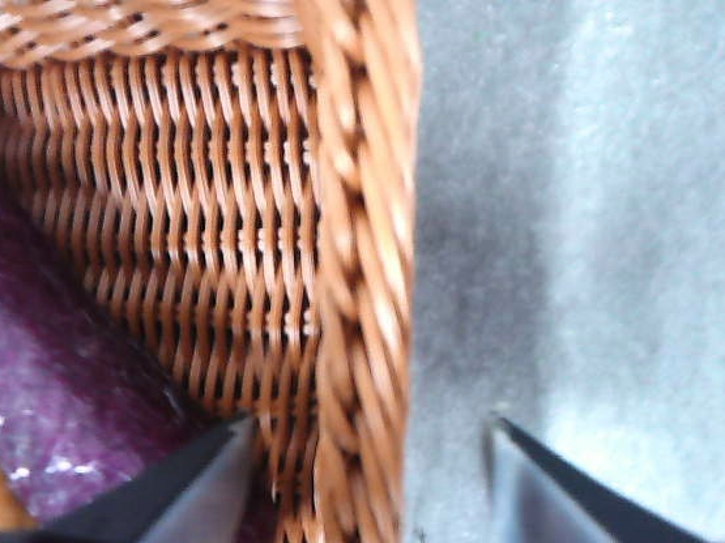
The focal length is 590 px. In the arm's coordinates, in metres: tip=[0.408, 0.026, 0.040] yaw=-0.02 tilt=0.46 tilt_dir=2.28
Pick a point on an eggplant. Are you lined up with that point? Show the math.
Eggplant: at (39, 379)
Going straight down, the gripper lands at: (376, 425)
Error right in the picture ≈ -0.060 m
Error up in the picture ≈ 0.012 m
Picture right, in the arm's axes = (cos(yaw), sin(yaw)) = (cos(-0.02), sin(-0.02)) = (1.000, -0.020)
Picture up, in the arm's axes = (-sin(yaw), cos(yaw)) = (0.020, 1.000)
Move = error right × picture right + error up × picture up = -0.060 × (1.000, -0.020) + 0.012 × (0.020, 1.000) = (-0.060, 0.013) m
Target = tip + move = (0.408, 0.026) + (-0.060, 0.013) = (0.348, 0.039) m
Length of the move = √((-0.060)² + 0.013²) = 0.061 m
Lined up (within 0.02 m)? 0.061 ≥ 0.02, so no
